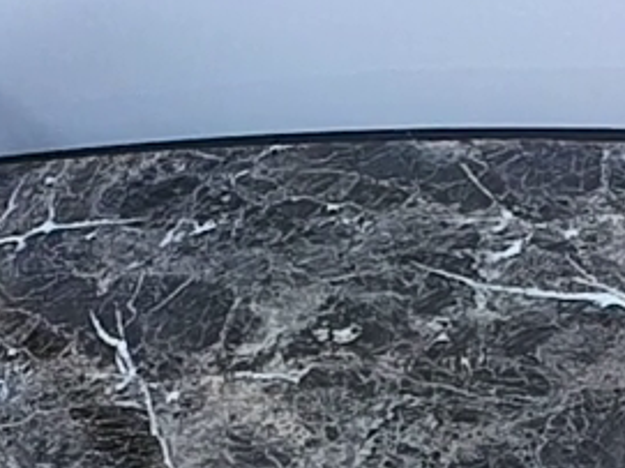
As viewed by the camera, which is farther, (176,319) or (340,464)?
(176,319)

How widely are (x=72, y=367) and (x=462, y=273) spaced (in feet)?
0.856

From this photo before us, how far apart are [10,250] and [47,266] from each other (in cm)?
5.7

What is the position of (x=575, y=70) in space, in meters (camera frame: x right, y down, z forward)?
(0.173, -0.112, 0.501)

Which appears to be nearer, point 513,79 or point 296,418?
point 296,418

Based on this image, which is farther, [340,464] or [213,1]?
[213,1]

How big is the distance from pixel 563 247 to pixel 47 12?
0.454m

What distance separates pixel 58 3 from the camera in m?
0.613

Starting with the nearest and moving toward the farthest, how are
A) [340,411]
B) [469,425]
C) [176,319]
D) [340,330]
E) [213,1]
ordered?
[469,425], [340,411], [340,330], [176,319], [213,1]

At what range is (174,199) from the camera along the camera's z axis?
59.8cm

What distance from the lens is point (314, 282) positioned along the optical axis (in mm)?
485

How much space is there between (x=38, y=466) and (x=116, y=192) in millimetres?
248

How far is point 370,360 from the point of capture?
1.404ft

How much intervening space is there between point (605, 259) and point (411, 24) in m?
0.210

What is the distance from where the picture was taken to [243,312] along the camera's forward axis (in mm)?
487

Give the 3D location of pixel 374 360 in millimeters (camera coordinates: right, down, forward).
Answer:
(34, 69, 427)

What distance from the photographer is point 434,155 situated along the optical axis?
1.748 ft

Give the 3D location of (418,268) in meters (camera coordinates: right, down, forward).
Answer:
(0.063, 0.020, 0.465)

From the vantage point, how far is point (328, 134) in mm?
621

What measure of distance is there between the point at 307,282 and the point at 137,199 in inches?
7.65

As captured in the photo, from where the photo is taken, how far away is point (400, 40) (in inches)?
21.10

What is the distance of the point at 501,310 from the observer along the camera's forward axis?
42.3 centimetres

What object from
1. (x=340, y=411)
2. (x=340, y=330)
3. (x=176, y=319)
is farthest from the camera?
(x=176, y=319)
